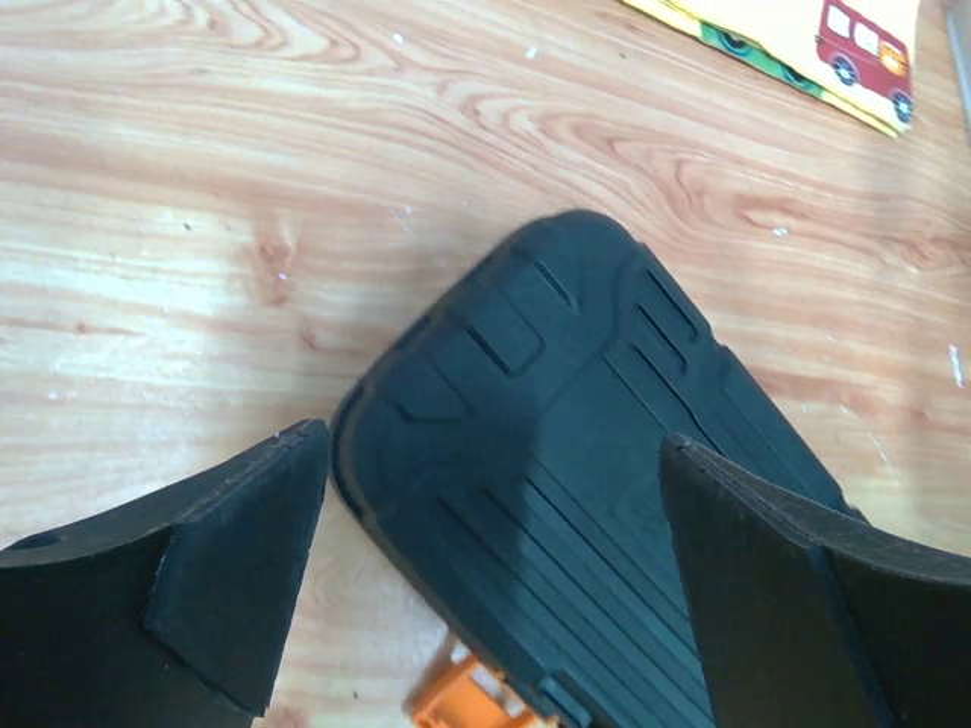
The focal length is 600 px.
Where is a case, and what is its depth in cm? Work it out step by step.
Position in the image: (592, 455)
Edges: (447, 623), (744, 365)
Span in pixels = √((744 − 447)² + (623 − 365)²) = 393 px
Real span ≈ 14.0 cm
Distance from the camera = focal length × real span ÷ span in pixels = 600 × 14.0 ÷ 393 = 21.4 cm
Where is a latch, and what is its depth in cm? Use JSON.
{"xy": [471, 701], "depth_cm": 23.3}
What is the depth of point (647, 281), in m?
0.211
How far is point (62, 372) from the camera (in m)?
0.202
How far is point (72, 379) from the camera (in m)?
0.202
